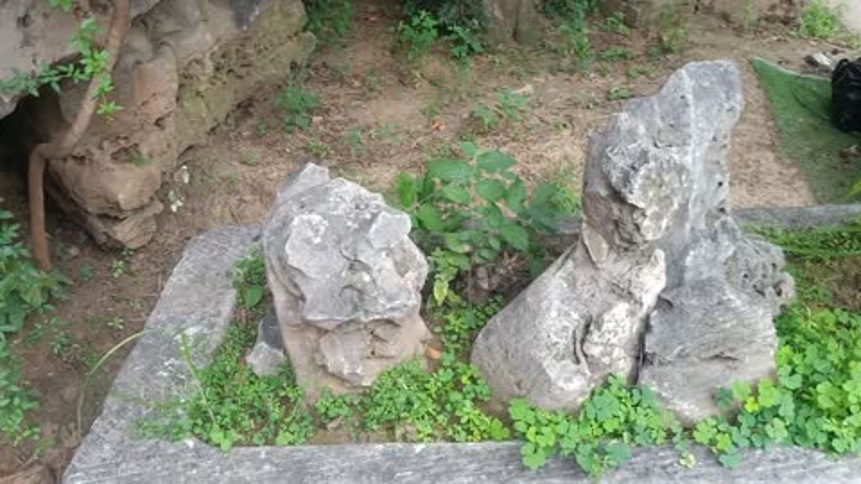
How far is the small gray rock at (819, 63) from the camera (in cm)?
568.4
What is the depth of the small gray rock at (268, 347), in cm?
231.6
